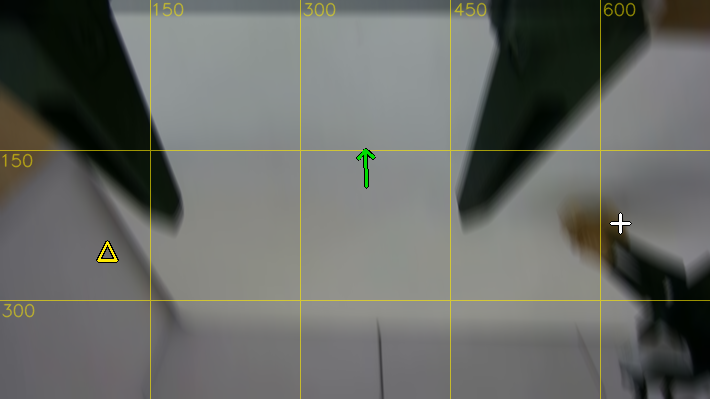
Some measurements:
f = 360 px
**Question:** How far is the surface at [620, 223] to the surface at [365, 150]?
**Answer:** ~319 millimetres.

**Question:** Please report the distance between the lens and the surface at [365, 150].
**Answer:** ~371 millimetres.

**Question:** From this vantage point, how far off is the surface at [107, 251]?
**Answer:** ~481 millimetres.

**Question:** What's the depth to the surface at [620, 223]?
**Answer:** ~422 millimetres.

